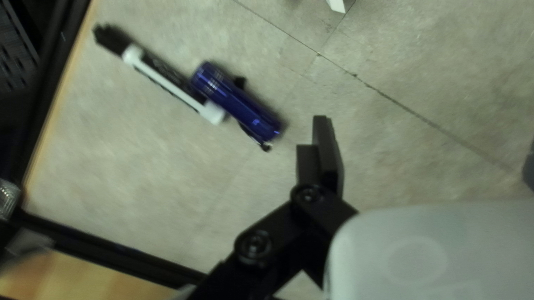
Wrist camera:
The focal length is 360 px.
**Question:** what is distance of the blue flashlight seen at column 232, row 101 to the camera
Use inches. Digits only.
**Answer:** 11.9

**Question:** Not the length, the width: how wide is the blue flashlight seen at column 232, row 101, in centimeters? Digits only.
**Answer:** 2.2

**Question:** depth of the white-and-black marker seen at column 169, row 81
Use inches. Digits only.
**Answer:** 11.9

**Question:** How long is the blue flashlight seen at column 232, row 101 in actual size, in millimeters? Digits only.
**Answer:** 88

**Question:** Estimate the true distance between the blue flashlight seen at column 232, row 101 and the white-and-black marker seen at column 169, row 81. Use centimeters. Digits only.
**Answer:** 5.5

